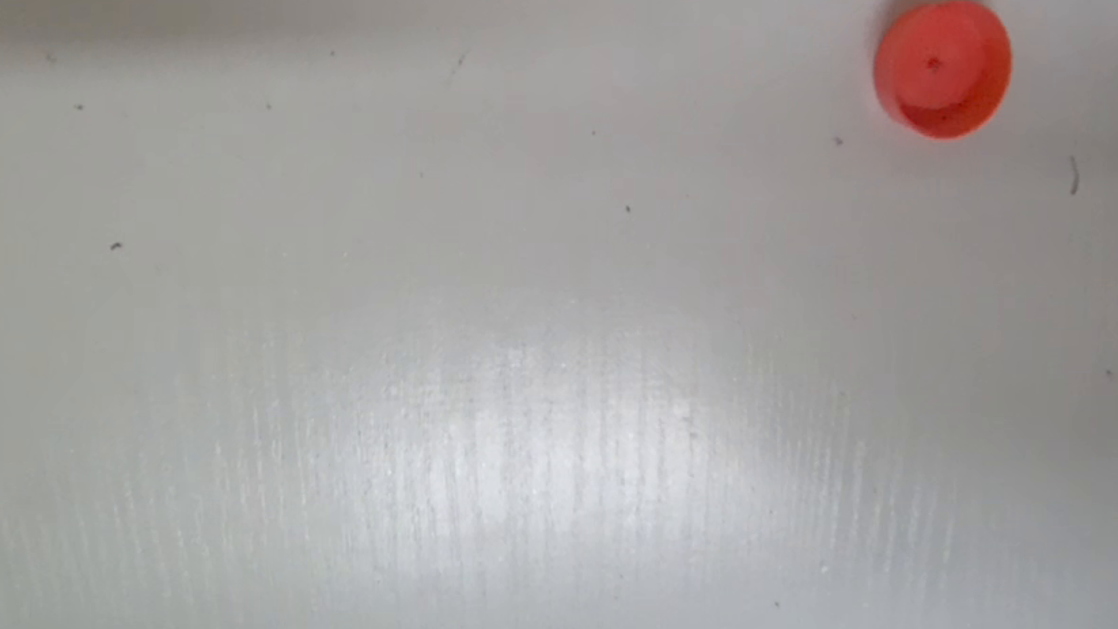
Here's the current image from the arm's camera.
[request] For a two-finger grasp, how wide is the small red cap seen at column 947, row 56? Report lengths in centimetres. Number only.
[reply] 2.9
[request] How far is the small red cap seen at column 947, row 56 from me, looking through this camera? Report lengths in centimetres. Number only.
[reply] 18.8
